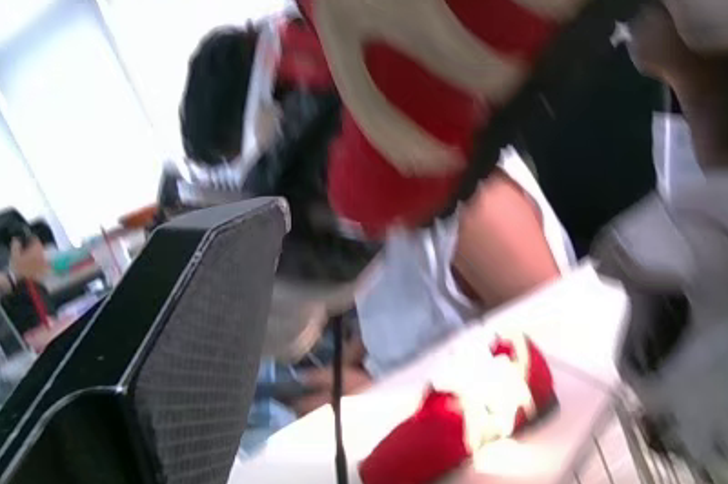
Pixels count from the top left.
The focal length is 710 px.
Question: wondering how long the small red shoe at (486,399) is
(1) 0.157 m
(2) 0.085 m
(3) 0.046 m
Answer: (1) 0.157 m

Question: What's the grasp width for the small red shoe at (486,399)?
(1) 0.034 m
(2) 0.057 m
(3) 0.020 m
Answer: (2) 0.057 m

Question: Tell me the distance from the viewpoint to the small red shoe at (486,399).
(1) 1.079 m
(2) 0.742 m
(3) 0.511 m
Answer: (3) 0.511 m

